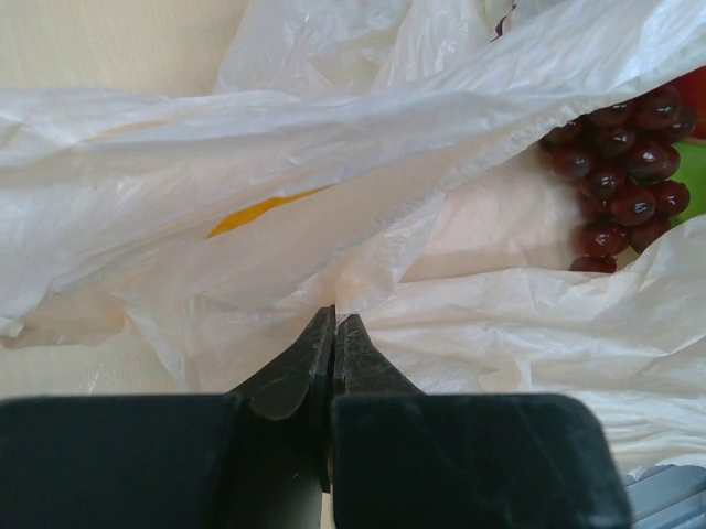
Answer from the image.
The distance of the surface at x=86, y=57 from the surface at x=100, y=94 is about 0.04 m.
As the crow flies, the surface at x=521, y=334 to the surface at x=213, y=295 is 0.13 m.
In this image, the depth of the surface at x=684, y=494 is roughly 0.31 m.
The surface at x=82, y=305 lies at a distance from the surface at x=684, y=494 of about 0.40 m.
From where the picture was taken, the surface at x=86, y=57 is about 0.18 m away.
